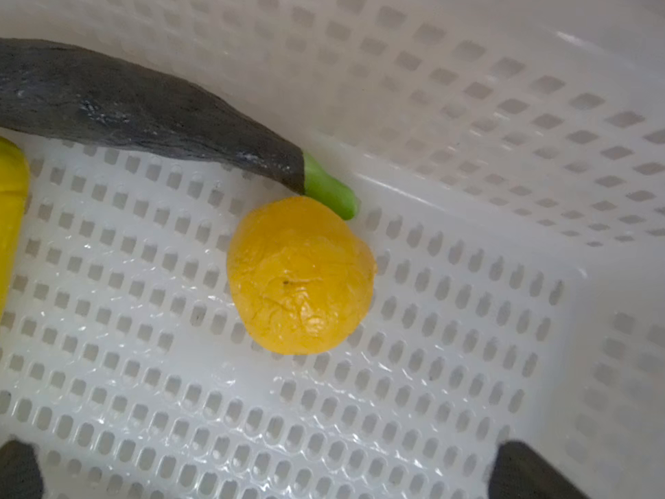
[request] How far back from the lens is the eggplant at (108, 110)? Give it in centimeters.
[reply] Somewhere near 16.6 cm.
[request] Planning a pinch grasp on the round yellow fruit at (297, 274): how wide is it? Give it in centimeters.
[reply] I'd estimate 5.2 cm.
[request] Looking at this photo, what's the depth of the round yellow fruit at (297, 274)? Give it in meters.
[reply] I'd estimate 0.151 m.
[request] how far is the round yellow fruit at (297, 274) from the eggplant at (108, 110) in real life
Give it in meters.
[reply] ~0.087 m
